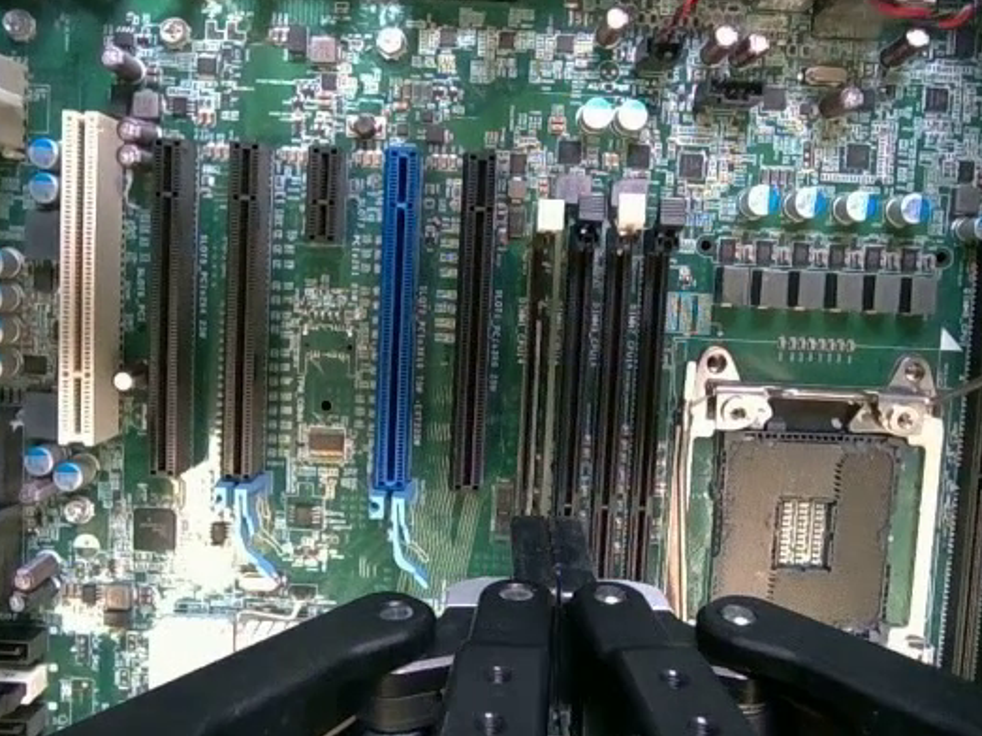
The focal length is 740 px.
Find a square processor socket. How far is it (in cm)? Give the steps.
Location: (817, 507)
Edges: (717, 518), (889, 535)
Apparent span = √((889 − 717)² + (535 − 518)²) = 173 px
Physical span ≈ 5.0 cm
Distance = focal length × physical span / apparent span = 740 × 5.0 / 173 = 21.4 cm
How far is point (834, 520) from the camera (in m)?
0.206
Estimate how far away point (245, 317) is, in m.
0.195
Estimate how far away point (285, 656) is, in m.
0.091
